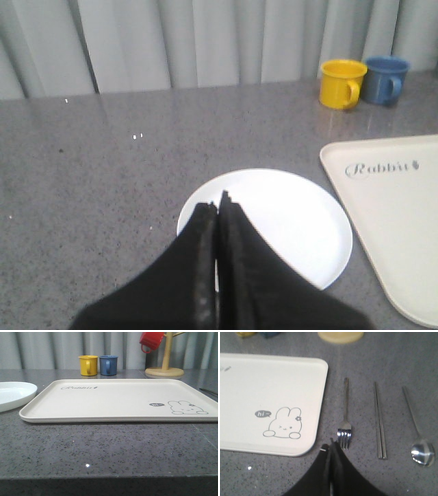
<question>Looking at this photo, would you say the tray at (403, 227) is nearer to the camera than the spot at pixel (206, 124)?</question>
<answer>yep</answer>
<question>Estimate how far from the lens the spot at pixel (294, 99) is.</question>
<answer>644 millimeters</answer>
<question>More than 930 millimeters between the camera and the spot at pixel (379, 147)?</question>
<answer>nope</answer>
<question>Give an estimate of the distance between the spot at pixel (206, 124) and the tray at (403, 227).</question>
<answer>339 millimeters</answer>
